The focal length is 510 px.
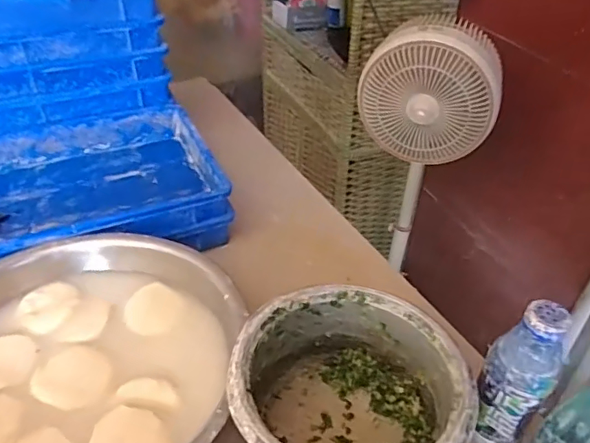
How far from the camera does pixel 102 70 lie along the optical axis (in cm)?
91.7

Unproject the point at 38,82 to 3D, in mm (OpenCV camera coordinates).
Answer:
(-431, -233, 882)

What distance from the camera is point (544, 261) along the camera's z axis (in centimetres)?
120.7

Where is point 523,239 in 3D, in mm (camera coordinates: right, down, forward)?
(578, 46, 1263)

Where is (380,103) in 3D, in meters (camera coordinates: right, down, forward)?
(0.161, -0.220, 0.952)

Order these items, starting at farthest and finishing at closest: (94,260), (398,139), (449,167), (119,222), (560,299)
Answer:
(449,167) → (560,299) → (398,139) → (119,222) → (94,260)

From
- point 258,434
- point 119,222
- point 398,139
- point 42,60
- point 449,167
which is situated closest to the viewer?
point 258,434

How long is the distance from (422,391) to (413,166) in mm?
674

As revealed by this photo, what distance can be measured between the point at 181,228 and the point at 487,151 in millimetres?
856

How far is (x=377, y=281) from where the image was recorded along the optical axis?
82.5cm

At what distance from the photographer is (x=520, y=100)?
3.805 feet

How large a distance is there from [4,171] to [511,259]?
45.77 inches

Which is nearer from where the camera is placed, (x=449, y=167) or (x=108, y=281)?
(x=108, y=281)

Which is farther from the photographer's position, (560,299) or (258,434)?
(560,299)

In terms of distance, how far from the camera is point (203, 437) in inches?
19.34

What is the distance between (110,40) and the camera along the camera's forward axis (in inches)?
35.34

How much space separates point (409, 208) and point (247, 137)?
17.17 inches

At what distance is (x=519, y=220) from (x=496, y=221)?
8.5 cm

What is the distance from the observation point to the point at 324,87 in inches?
53.47

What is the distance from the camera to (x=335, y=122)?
1.366 meters

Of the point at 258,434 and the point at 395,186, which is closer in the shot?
the point at 258,434

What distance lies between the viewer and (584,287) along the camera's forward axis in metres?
1.097

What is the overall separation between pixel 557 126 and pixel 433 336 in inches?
28.66
